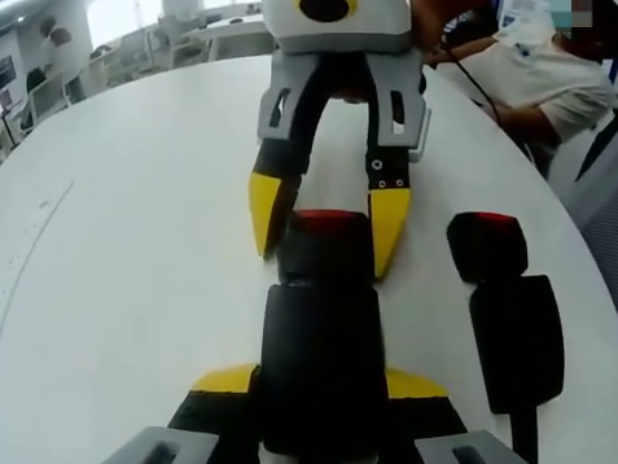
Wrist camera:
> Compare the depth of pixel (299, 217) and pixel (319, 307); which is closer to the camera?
pixel (319, 307)
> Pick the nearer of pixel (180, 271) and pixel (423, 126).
pixel (423, 126)
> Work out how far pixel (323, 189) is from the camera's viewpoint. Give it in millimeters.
215
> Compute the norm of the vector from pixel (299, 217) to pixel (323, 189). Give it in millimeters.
66
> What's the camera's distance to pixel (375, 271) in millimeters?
151
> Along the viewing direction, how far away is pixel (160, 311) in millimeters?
144
